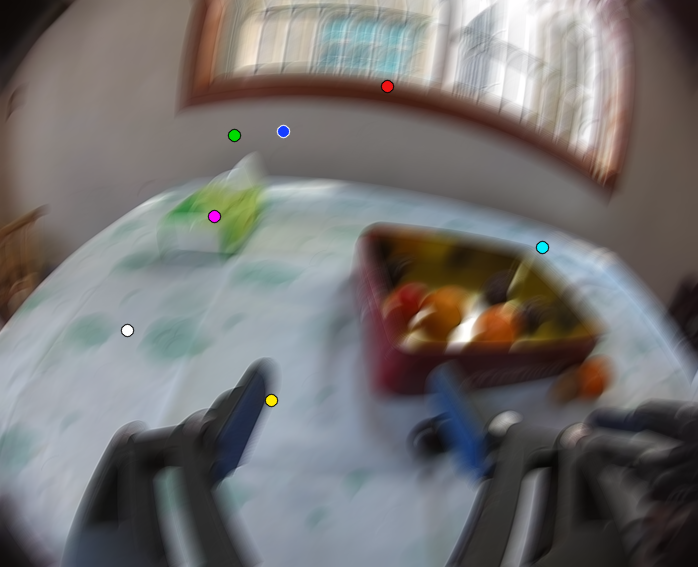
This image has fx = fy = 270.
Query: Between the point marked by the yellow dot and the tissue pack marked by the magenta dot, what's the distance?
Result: about 8.3 inches
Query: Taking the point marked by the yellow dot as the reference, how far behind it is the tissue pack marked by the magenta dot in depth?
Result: about 4.1 inches
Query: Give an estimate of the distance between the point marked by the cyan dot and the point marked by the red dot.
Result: about 21.7 inches
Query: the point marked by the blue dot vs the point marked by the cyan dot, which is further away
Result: the point marked by the blue dot
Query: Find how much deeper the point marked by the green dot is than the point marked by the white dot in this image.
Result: about 17.1 inches
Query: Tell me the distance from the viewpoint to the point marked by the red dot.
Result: about 20.8 inches
